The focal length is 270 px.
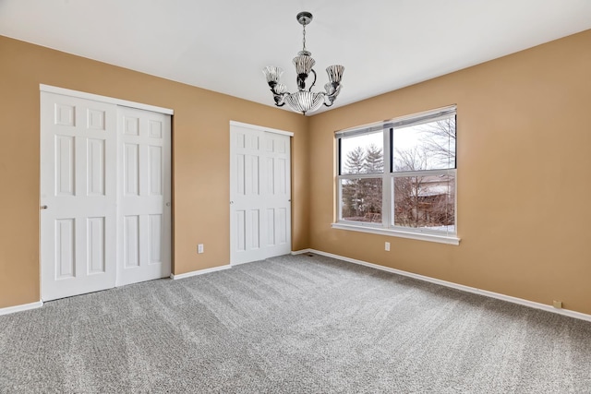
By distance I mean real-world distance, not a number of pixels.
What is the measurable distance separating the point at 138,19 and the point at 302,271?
329 centimetres

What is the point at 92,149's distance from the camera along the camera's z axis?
3.00m

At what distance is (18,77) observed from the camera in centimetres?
258

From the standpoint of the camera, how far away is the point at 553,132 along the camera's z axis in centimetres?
253

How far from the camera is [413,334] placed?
219 cm

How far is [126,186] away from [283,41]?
2435 millimetres

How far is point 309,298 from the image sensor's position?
2.91m

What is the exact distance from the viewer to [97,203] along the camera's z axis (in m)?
3.03

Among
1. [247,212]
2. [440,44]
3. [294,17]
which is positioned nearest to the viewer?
[294,17]

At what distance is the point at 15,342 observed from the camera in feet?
6.68

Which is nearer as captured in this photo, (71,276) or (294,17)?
(294,17)

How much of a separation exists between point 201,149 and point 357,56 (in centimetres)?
231

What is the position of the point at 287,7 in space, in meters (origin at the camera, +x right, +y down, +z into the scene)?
(-0.06, -1.45, 2.08)

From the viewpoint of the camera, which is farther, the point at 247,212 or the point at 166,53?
the point at 247,212

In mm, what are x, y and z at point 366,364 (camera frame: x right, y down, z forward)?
(472, 1118, 1817)

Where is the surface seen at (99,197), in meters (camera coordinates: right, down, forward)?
(-2.19, 0.01, 3.04)

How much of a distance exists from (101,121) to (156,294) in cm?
203

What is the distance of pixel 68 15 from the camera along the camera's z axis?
2199 millimetres

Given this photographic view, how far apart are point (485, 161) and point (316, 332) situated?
2532 mm

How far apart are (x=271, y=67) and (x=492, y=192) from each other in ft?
8.58

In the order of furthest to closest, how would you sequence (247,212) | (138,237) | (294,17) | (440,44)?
(247,212) → (138,237) → (440,44) → (294,17)

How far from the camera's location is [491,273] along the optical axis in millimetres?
2936

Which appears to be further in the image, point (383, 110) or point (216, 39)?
point (383, 110)
